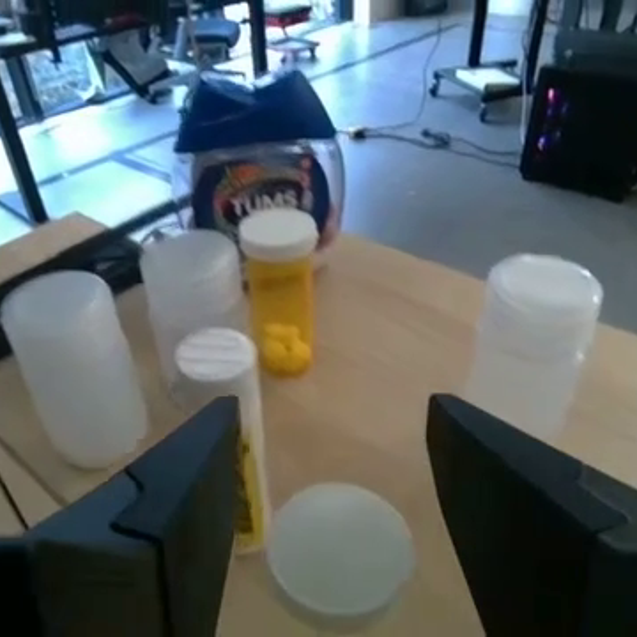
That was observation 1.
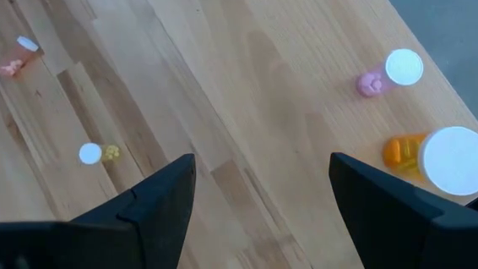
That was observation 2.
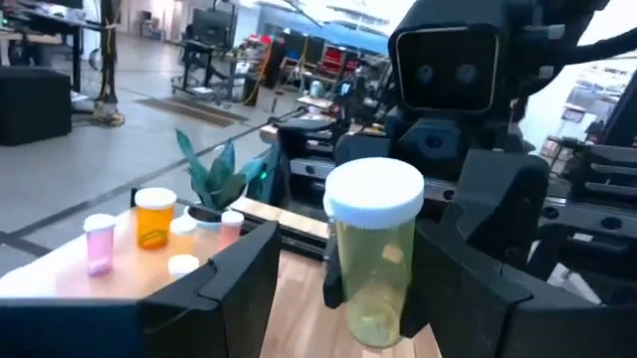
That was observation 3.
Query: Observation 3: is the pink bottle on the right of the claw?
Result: Nope
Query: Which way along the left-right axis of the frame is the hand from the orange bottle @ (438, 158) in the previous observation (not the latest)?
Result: Left
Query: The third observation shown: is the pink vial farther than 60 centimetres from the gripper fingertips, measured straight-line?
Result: Nope
